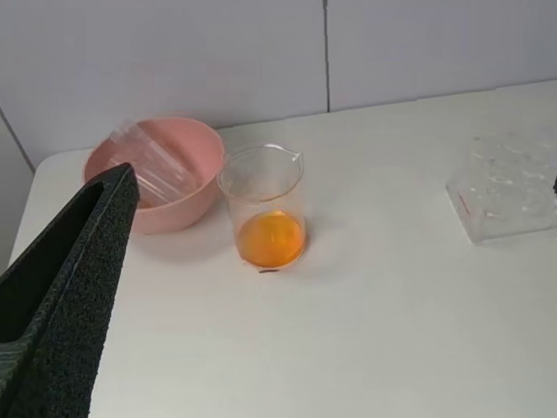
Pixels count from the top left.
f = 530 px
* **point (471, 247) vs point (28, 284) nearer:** point (28, 284)
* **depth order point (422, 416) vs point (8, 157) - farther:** point (8, 157)
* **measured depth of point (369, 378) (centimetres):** 46.1
